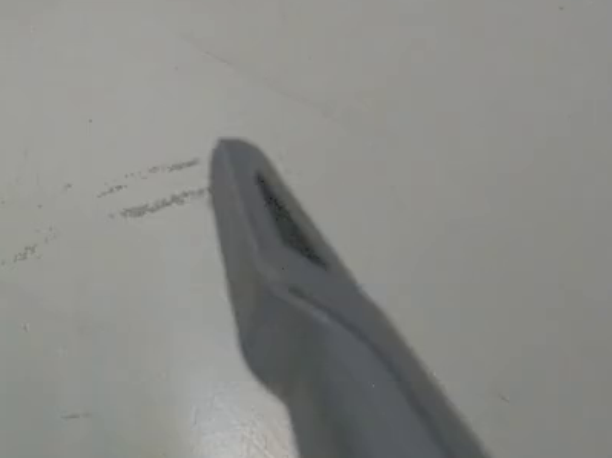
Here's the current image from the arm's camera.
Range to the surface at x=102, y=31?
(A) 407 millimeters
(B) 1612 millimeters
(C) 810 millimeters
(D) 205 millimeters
A
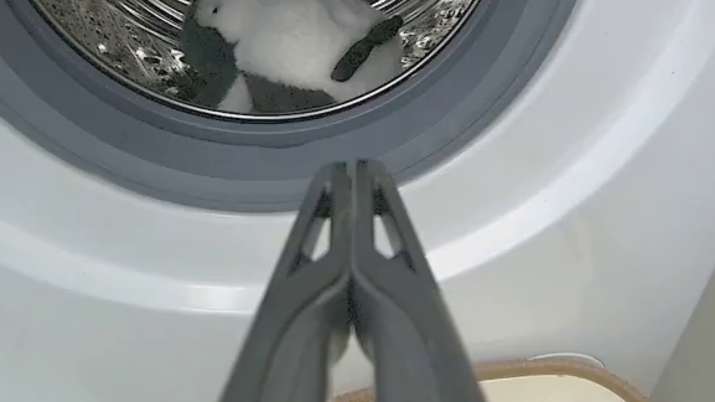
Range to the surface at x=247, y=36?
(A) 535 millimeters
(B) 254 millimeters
A
